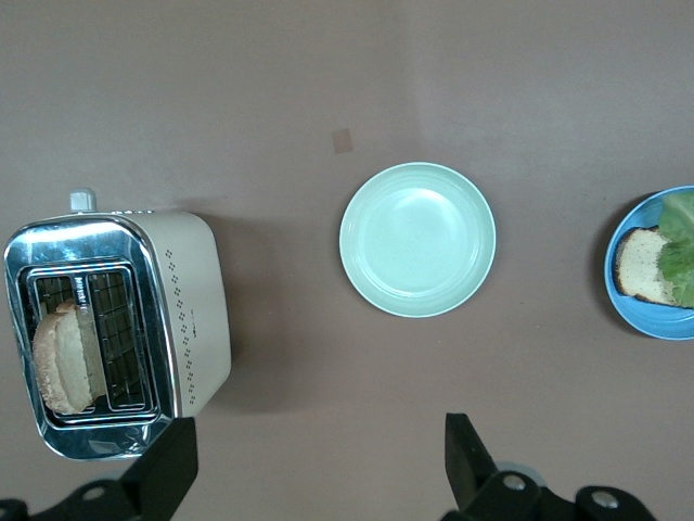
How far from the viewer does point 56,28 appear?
539 mm

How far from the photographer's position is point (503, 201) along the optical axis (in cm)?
54.8

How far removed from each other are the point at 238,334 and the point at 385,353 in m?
0.207

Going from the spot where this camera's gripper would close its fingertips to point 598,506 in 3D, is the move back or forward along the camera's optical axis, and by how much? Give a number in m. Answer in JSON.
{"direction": "back", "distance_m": 0.071}

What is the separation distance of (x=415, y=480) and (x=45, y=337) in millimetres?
502

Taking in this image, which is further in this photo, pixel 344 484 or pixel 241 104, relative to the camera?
pixel 344 484

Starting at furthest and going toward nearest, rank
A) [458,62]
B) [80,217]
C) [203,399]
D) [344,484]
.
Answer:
[344,484]
[458,62]
[203,399]
[80,217]

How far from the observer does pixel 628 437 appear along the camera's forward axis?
586mm

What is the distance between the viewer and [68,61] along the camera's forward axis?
1.784 ft

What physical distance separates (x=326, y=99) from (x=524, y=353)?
0.431 metres

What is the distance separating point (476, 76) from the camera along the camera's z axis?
20.80 inches

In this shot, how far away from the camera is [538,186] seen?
21.42 inches

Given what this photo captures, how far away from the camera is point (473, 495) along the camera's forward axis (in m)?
0.113

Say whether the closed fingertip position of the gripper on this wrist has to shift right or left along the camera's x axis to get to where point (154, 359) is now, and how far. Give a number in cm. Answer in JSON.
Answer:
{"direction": "left", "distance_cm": 18.1}

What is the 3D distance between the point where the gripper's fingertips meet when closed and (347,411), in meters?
0.456

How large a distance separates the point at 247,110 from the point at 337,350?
0.342 m

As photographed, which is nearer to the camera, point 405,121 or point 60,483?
point 405,121

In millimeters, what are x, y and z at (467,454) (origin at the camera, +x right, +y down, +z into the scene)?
(34, 54, 120)

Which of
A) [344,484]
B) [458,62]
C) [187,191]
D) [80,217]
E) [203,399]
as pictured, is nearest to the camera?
[80,217]

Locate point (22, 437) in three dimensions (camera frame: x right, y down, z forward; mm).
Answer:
(-488, 257, 620)

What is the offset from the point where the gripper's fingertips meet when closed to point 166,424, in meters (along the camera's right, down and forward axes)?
(-0.175, 0.099, 0.256)

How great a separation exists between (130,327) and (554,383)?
1.774ft

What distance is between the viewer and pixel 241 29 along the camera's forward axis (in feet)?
1.742

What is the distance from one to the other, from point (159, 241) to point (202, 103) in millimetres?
228

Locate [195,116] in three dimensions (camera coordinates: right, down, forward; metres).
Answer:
(-0.203, -0.194, 0.548)

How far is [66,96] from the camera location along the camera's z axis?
55.0 cm

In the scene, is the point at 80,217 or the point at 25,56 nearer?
the point at 80,217
